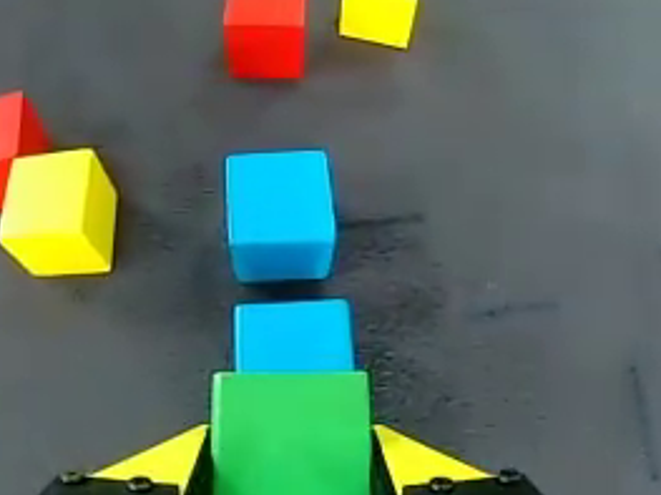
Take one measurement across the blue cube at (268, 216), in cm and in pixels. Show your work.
Physical size ≈ 3.0 cm
Endpoints: (226, 219), (332, 213)
Size in pixels = √((332 - 226)² + (219 - 213)²) = 106 px
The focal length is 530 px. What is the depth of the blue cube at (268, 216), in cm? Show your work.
Distance from the camera = focal length · physical size / size in pixels = 530 · 3.0 / 106 = 15.0 cm
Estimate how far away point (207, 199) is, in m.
0.184
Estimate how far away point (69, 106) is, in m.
0.201
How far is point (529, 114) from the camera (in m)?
0.205
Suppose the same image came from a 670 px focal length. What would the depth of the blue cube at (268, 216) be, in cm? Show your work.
Distance from the camera = focal length · physical size / size in pixels = 670 · 3.0 / 106 = 19.0 cm
